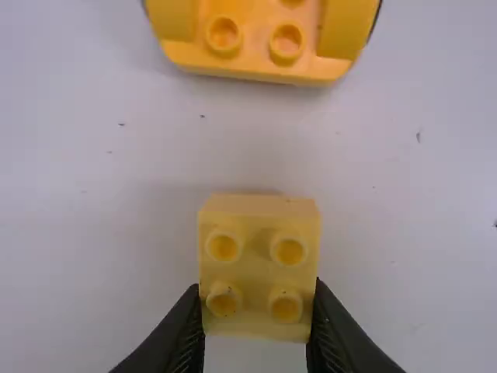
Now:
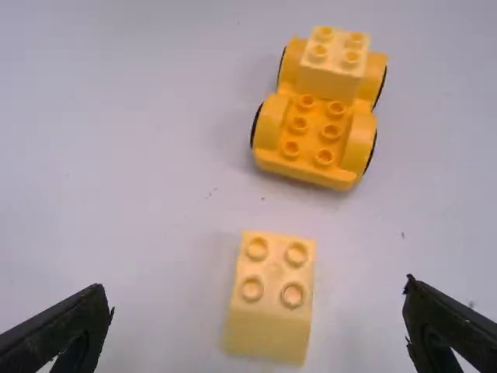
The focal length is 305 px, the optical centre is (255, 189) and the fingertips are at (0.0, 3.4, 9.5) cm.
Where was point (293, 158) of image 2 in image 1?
[231, 53]
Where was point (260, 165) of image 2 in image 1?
[182, 67]
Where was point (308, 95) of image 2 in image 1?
out of view
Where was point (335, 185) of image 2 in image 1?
[315, 84]
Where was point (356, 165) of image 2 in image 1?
[350, 42]
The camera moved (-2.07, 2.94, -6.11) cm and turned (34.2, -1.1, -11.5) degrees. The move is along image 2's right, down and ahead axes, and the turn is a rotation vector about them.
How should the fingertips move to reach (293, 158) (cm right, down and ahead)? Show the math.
Match in image 1: (231, 53)
Lens distortion: small
Corrected for the turn = (231, 53) rotated by (-34.2, 1.1, 11.5) degrees = (246, 241)
Shift in y = 241 − 158 = 83 px
Pixels from centre = 241 − 189 = 52 px
Depth = (focal length × move down − pixels from centre × move ahead) / shift = (305 × 2.94 − 52 × (-6.11)) / 83 = (896.7 − (-317.72)) / 83 = 1214.42 / 83 = 14.6 cm
Right of the camera = (x − centre x) × depth / focal length = (293 − 255) × 14.6 / 305 = 1.8 cm
Down from the camera = (y − centre y) × depth / focal length = (158 − 189) × 14.6 / 305 = -1.5 cm
From the fingertips = (right, down, depth) − fingertips = (1.8, -1.5, 14.6) − (0.0, 3.4, 9.5) = (1.8, -4.9, 5.1) cm
Between the fingers? no
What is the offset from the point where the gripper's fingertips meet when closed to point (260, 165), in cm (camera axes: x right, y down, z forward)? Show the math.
Match in image 1: (182, 67)
Lens distortion: small
Corrected for the turn = (182, 67) rotated by (-34.2, 1.1, 11.5) degrees = (199, 244)
Shift in y = 244 − 165 = 79 px
Pixels from centre = 244 − 189 = 55 px
Depth = (focal length × move down − pixels from centre × move ahead) / shift = (305 × 2.94 − 55 × (-6.11)) / 79 = (896.7 − (-336.05)) / 79 = 1232.75 / 79 = 15.6 cm
Right of the camera = (x − centre x) × depth / focal length = (260 − 255) × 15.6 / 305 = 0.3 cm
Down from the camera = (y − centre y) × depth / focal length = (165 − 189) × 15.6 / 305 = -1.2 cm
From the fingertips = (right, down, depth) − fingertips = (0.3, -1.2, 15.6) − (0.0, 3.4, 9.5) = (0.3, -4.6, 6.1) cm
Between the fingers? no
